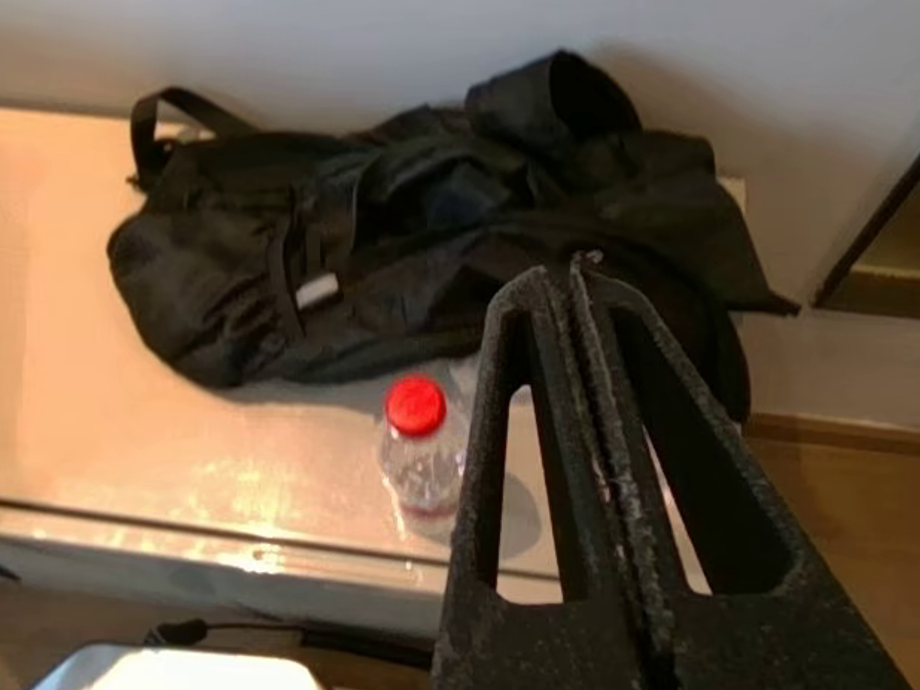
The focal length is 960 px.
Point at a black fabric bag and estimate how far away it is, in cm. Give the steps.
Location: (317, 252)
Opposite edges: (144, 205), (750, 241)
Size in the image = √((750 - 144)² + (241 - 205)²) = 607 px
Physical size ≈ 45.0 cm
Distance from the camera = focal length × physical size / size in the image = 960 × 45.0 / 607 = 71.2 cm
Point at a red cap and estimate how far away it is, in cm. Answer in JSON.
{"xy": [417, 406], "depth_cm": 51.0}
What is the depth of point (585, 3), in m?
0.665
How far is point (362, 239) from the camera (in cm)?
71.3
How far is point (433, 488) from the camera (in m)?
0.594
